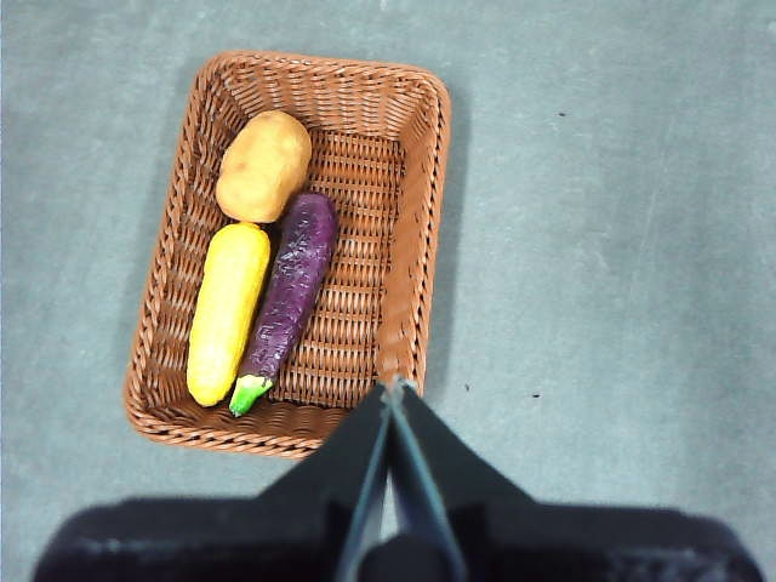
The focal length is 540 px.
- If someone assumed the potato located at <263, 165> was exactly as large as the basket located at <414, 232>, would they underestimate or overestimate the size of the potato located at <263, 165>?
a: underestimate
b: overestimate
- b
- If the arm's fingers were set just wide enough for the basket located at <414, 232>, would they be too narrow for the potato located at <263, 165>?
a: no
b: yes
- a
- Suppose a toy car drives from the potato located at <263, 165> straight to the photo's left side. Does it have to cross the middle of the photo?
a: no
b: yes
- a
